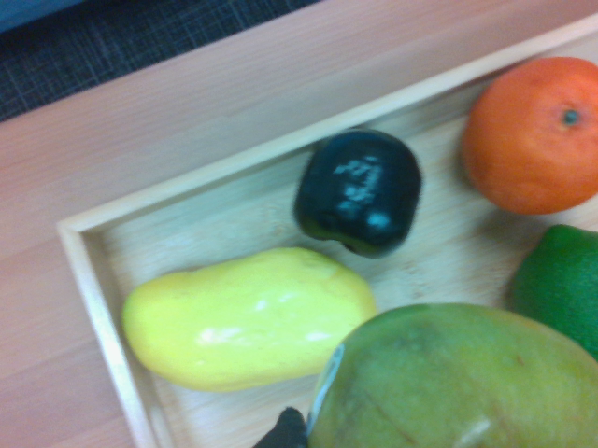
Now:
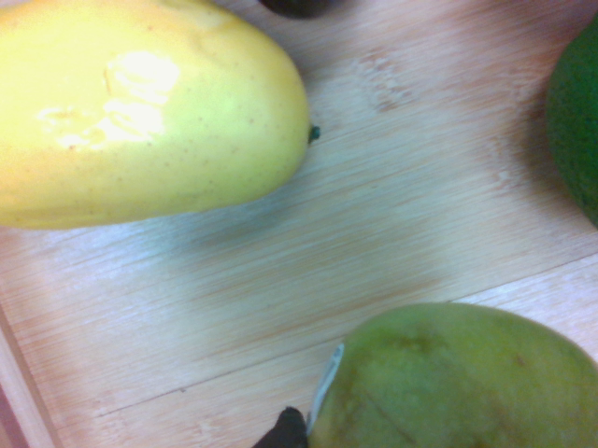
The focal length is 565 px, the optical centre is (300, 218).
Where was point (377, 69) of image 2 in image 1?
[410, 274]
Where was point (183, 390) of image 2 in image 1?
out of view
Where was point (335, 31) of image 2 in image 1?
[384, 253]
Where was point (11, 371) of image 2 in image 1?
out of view
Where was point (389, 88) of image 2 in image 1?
[418, 284]
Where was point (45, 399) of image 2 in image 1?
out of view
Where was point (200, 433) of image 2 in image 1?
out of view
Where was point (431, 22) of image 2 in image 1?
[440, 244]
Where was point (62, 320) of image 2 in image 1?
out of view
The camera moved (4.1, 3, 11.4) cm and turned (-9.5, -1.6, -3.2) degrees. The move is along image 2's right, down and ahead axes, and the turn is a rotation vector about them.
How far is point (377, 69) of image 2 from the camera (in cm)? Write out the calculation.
Same point in image 1: (410, 274)
Lens distortion: small
Corrected for the turn = (410, 274) rotated by (9.5, 1.6, 3.2) degrees = (425, 187)
Shift in y = 187 − 69 = 118 px
Pixels from centre = 187 − 218 = -31 px
Depth = (focal length × move down − pixels from centre × move ahead) ÷ shift = (565 × 3 − (-31) × 11.4) ÷ 118 = (1695 − (-353.4)) ÷ 118 = 2048.4 ÷ 118 = 17.4 cm
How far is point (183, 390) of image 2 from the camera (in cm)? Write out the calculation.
Same point in image 1: out of view, so can't triangulate
Estimated depth ≈ 18.5 cm
